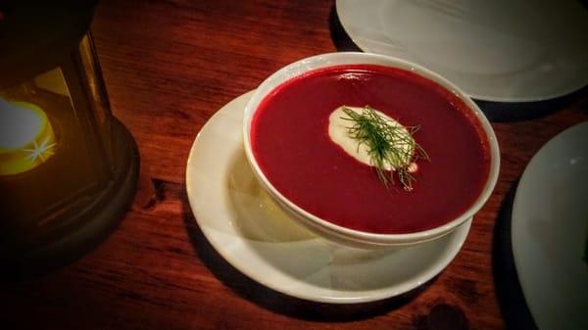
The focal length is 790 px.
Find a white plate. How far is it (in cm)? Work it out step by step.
Location: (284, 237)
Edges: (186, 172), (404, 292)
Size in the image = √((404 - 186)² + (292 - 172)²) = 249 px
Physical size ≈ 14.8 cm
Distance = focal length × physical size / size in the image = 790 × 14.8 / 249 = 47.0 cm
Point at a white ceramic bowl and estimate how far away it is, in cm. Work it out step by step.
Location: (337, 229)
Edges: (251, 98), (478, 210)
Size in the image = √((478 - 251)² + (210 - 98)²) = 253 px
Physical size ≈ 13.8 cm
Distance = focal length × physical size / size in the image = 790 × 13.8 / 253 = 43.1 cm
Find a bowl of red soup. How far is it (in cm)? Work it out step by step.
Location: (370, 149)
Edges: (245, 117), (496, 178)
Size in the image = √((496 - 245)² + (178 - 117)²) = 258 px
Physical size ≈ 15.3 cm
Distance = focal length × physical size / size in the image = 790 × 15.3 / 258 = 46.8 cm
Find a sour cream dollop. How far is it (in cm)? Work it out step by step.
Location: (361, 148)
Edges: (328, 122), (416, 164)
Size in the image = √((416 - 328)² + (164 - 122)²) = 98 px
Physical size ≈ 5.8 cm
Distance = focal length × physical size / size in the image = 790 × 5.8 / 98 = 46.8 cm
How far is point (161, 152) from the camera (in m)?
0.536
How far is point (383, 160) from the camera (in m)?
0.458
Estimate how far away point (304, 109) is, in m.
0.487
